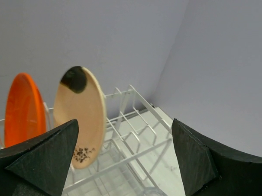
<question>What's the left-right separation from the fingertips to the orange plate at pixel (23,110)? Answer in a sentence.</question>
<answer>It comes to 153 millimeters left.</answer>
<question>how far away is the orange plate at pixel (23,110) from the camera in this shot
Tell me briefly.</question>
<answer>Roughly 248 millimeters from the viewpoint.</answer>
